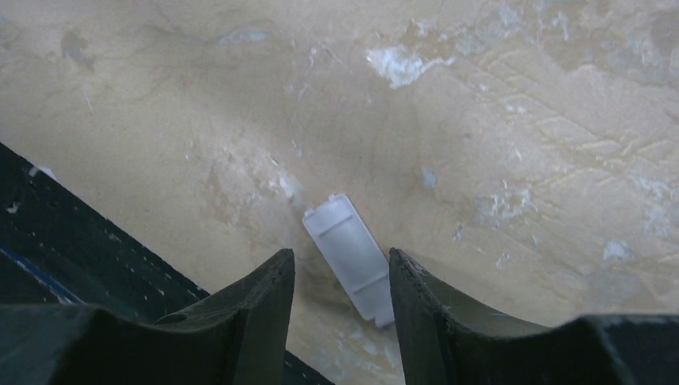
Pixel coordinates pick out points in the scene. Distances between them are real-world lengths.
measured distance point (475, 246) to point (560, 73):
2.9in
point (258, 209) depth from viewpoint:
6.5in
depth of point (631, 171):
5.0in
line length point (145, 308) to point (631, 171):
9.4in
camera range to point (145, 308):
7.6in
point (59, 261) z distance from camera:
7.9in
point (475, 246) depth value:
5.7in
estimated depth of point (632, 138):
4.9in
